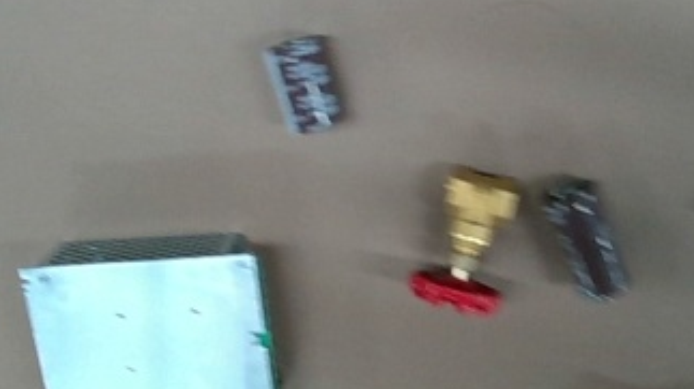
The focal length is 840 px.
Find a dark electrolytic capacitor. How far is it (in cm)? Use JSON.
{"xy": [572, 203], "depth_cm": 44.4}
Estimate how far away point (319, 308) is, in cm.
48.9
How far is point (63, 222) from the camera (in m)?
0.48
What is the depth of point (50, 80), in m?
0.46
